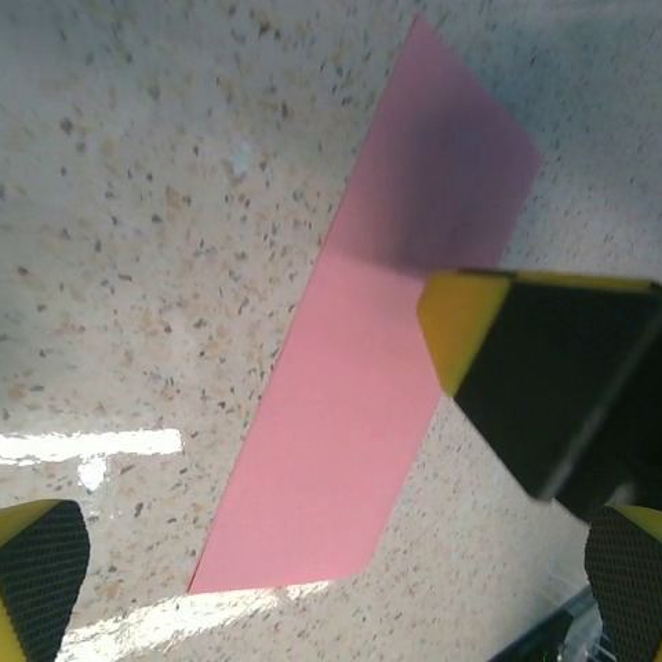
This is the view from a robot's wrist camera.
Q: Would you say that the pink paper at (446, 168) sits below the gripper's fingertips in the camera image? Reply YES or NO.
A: NO
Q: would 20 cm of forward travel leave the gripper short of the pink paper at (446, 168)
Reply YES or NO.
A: NO
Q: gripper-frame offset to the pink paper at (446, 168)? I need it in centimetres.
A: 3.8 to the right / 3.8 up / 12.7 forward
